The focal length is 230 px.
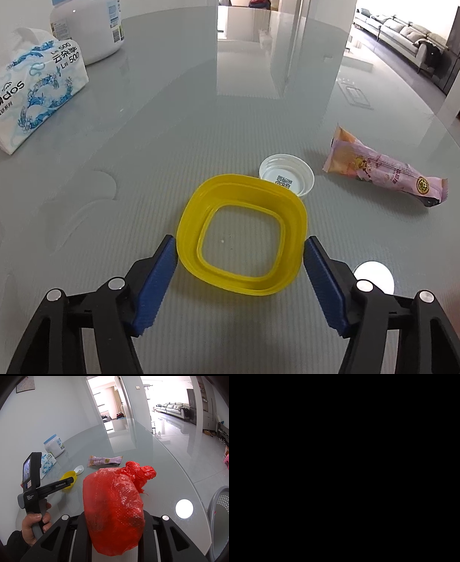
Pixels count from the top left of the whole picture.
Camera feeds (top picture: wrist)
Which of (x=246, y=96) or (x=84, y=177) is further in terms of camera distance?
(x=246, y=96)

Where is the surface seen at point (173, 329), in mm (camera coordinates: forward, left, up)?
(108, 32, -80)

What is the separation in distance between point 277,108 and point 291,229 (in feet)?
0.484

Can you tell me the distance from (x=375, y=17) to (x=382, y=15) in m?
0.212

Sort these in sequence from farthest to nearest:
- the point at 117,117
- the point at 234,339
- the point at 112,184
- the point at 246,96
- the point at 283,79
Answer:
the point at 283,79 > the point at 246,96 > the point at 117,117 > the point at 112,184 > the point at 234,339

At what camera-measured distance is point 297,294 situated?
0.402ft

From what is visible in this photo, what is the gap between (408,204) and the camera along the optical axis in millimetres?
162

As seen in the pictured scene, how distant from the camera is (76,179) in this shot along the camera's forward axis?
16.9 cm

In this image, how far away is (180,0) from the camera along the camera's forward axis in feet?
4.521

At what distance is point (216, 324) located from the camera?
112mm

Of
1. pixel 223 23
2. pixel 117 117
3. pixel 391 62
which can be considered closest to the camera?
pixel 117 117

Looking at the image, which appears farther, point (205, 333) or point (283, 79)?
point (283, 79)

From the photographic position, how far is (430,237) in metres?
0.140

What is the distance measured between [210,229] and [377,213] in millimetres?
131

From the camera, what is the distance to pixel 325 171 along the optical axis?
0.181 m

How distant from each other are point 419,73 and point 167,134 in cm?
472.0

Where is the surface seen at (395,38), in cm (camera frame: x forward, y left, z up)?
(306.0, -336.5, 304.4)

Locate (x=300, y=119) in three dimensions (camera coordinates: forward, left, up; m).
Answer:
(0.226, -0.073, 0.071)

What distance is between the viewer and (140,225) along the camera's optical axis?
14.7 centimetres

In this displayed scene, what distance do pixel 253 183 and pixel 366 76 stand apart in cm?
35.5

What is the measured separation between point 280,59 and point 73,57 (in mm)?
319

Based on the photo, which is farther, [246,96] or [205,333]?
[246,96]

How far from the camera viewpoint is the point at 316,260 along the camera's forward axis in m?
0.096
